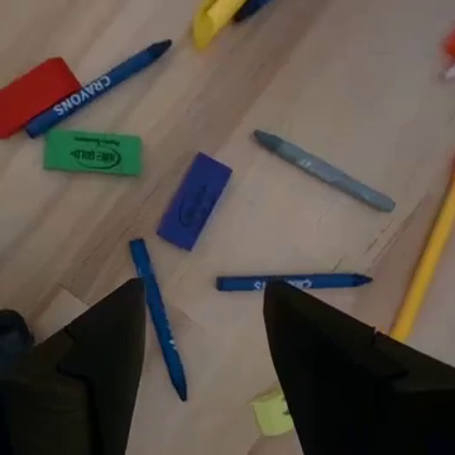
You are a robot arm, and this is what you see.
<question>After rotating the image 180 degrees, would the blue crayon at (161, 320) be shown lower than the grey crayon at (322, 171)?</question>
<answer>no</answer>
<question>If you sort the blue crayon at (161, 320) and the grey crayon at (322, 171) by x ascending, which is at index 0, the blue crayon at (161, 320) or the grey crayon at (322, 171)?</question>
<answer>the blue crayon</answer>
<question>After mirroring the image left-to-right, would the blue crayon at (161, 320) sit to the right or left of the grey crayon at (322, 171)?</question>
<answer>right</answer>
